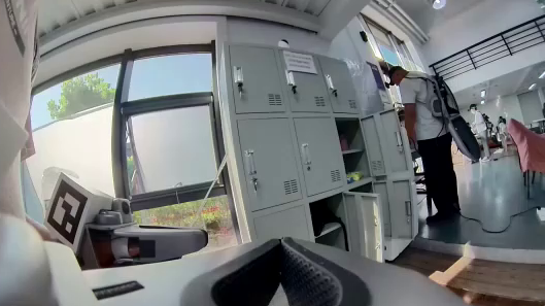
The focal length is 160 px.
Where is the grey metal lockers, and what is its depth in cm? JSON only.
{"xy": [280, 143], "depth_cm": 75.5}
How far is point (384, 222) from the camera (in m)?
0.933
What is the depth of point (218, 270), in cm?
6.4
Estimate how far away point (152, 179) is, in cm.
111.3
